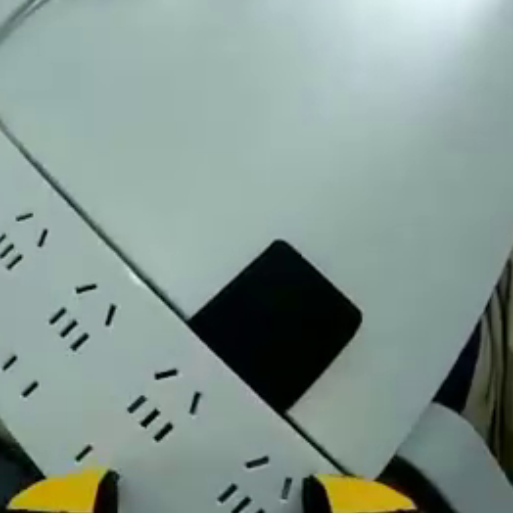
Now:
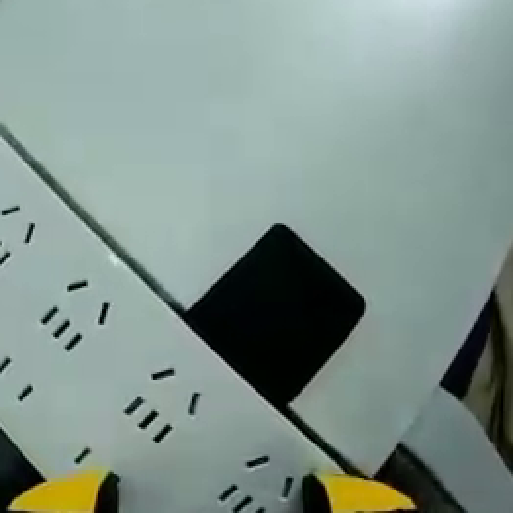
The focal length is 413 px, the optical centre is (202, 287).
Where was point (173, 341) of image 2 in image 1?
[177, 343]
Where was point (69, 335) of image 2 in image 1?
[76, 335]
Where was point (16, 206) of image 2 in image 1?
[30, 213]
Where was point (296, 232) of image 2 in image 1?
[296, 247]
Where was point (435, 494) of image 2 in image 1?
out of view
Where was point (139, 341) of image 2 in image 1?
[144, 342]
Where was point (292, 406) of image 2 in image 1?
[291, 412]
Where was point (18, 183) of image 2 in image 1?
[33, 191]
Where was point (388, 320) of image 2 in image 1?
[384, 332]
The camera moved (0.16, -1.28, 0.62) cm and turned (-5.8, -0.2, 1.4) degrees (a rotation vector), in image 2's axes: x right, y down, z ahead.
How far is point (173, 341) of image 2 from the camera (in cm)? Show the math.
In image 1: (177, 343)
Lens distortion: small
Corrected for the turn = (177, 343) rotated by (5.8, 0.2, -1.4) degrees = (180, 301)
Parallax in y = 301 - 341 = -40 px
Pixels from centre = 301 - 287 = 14 px
Depth = (focal length * move down - pixels from centre * move ahead) / parallax = (413 * (-1.28) - 14 * 0.62) / (-40) = (-528.64 - 8.68) / (-40) = -537.32 / (-40) = 13.4 cm
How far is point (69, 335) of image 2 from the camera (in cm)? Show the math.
In image 1: (76, 335)
Lens distortion: too large to triangulate
Depth: about 13.4 cm
